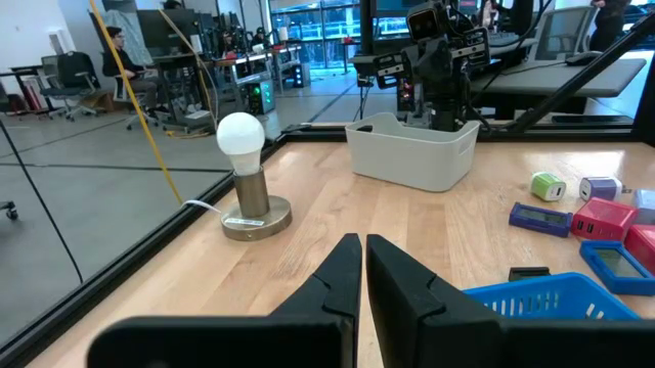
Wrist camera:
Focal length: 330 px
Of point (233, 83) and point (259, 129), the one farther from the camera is point (233, 83).
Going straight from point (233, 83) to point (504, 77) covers 3.391m.
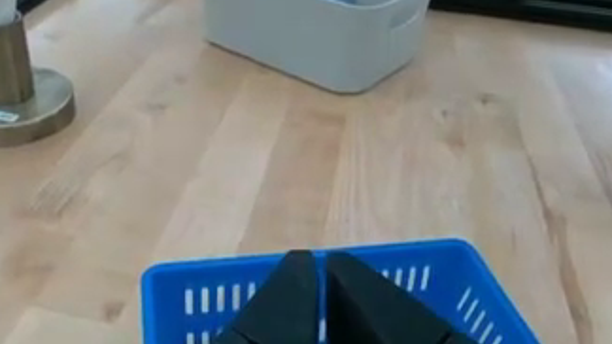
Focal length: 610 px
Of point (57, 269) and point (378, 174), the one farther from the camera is point (378, 174).
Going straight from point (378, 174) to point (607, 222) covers 0.154m.
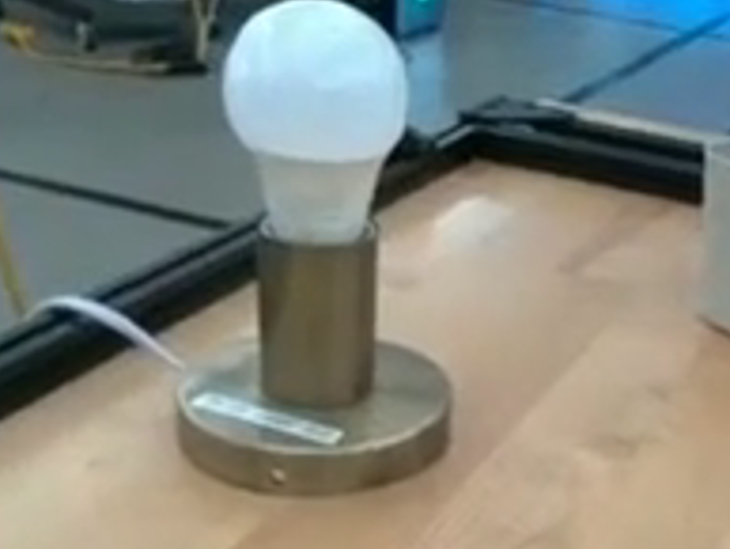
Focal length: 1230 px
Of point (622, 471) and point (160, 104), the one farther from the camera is point (160, 104).
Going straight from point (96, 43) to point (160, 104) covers 0.459m.
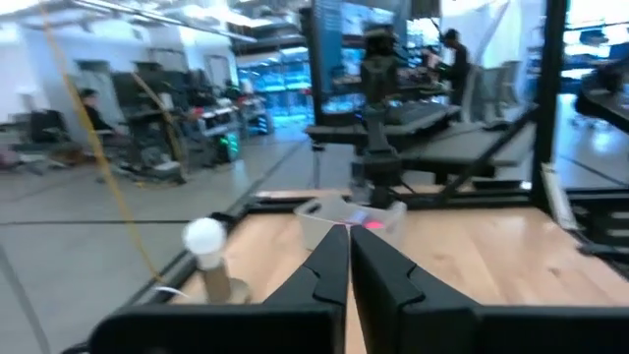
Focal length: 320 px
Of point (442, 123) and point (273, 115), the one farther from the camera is point (273, 115).
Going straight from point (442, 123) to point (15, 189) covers 6.179m.
